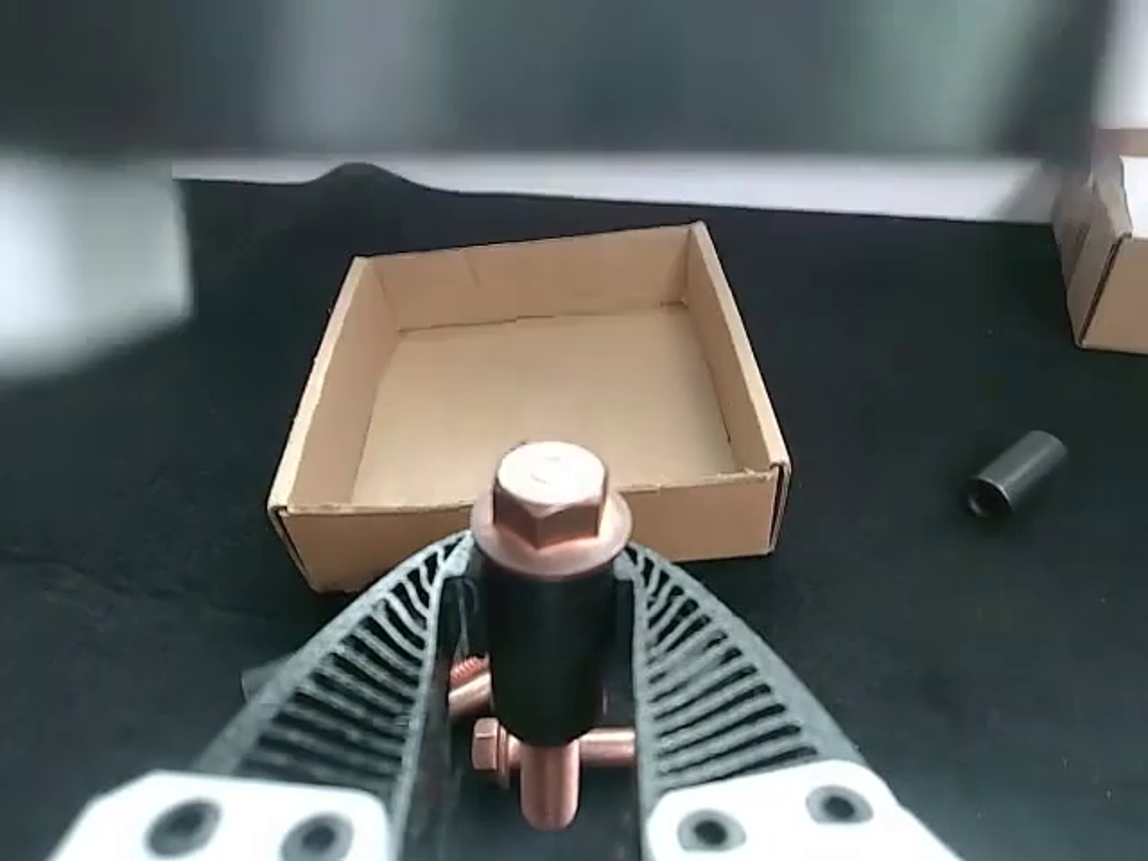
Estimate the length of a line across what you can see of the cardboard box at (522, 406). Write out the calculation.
Physical span ≈ 15.7 cm
Edge pixels: (292, 427), (762, 386)
Apparent span = sqrt((762 - 292)^2 + (427 - 386)^2) = 472 px
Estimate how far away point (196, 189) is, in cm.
53.8
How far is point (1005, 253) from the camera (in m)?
0.39
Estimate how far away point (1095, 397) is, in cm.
30.4
